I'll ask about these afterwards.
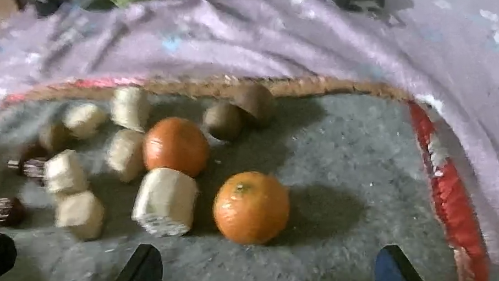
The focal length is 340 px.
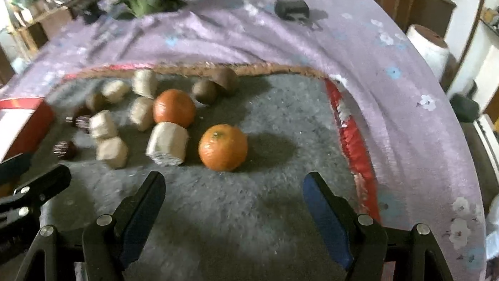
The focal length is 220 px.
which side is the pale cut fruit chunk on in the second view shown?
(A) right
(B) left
B
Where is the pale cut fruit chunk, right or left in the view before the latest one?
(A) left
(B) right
A
